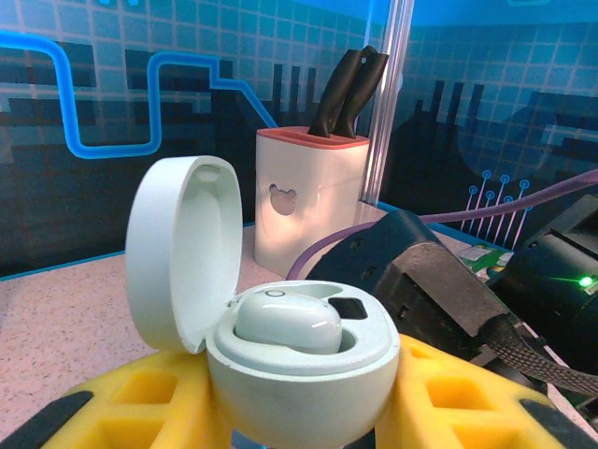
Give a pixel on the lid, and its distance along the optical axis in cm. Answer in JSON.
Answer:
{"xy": [182, 253], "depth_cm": 7.8}

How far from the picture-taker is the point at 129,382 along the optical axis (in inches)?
2.53

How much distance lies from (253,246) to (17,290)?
0.328m

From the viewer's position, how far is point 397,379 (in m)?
0.067

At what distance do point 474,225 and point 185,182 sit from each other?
823mm

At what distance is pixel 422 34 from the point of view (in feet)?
2.585

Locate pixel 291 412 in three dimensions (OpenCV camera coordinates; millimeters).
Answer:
(-1, 30, 58)

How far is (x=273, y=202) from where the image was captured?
508mm

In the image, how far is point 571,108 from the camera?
2.034 ft

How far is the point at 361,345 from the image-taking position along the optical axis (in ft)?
0.212

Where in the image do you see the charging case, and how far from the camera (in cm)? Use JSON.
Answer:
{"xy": [308, 383], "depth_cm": 5.6}

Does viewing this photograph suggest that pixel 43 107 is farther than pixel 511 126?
No

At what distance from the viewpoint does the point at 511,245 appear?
73.4 cm

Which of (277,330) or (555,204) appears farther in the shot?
(555,204)

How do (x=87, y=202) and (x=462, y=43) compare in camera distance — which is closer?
(x=87, y=202)

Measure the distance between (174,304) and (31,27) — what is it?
0.539 metres

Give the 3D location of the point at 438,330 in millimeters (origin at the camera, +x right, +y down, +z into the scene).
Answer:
(52, 39, 134)

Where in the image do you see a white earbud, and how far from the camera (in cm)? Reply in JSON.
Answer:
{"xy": [285, 323], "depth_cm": 6.5}

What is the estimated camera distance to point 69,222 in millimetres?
530

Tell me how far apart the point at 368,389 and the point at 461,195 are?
0.815 meters
